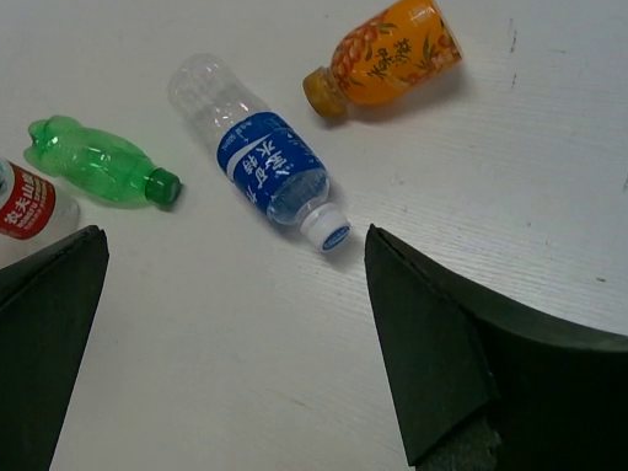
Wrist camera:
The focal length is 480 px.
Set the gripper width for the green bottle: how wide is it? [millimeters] To grasp the green bottle, the gripper must open about 59 mm.
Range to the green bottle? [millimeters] The image puts the green bottle at a depth of 443 mm.
